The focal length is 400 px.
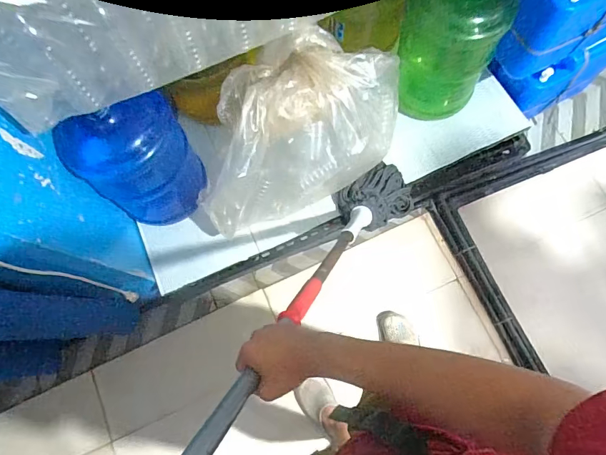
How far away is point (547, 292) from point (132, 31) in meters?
1.50

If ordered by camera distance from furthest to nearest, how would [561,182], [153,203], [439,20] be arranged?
[561,182]
[153,203]
[439,20]

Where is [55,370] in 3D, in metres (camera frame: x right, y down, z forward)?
(-0.733, 0.422, 1.194)

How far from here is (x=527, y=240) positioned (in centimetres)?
146.8

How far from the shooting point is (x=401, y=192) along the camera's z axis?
1.20 meters

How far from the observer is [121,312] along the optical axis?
1195 millimetres

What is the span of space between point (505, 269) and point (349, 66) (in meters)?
1.02

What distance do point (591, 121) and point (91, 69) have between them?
64.79 inches

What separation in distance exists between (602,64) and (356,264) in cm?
104.4

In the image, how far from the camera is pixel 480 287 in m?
1.30

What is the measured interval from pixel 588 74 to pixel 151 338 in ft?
5.39

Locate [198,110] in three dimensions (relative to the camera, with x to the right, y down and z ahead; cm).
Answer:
(-31.5, -35.2, 121.7)

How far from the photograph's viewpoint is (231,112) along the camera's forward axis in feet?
3.10

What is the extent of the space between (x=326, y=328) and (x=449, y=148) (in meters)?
0.74

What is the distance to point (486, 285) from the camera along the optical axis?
50.82 inches

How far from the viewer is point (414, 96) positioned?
3.948ft

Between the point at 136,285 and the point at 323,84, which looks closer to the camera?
the point at 323,84

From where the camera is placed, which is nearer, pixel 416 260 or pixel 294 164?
pixel 294 164

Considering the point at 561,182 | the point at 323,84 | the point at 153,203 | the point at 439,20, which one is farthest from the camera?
the point at 561,182

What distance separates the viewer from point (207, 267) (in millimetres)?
1148

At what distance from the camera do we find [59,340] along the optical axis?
1.15m

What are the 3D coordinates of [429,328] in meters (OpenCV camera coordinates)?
(0.431, 0.343, 1.384)

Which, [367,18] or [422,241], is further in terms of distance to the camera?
[422,241]
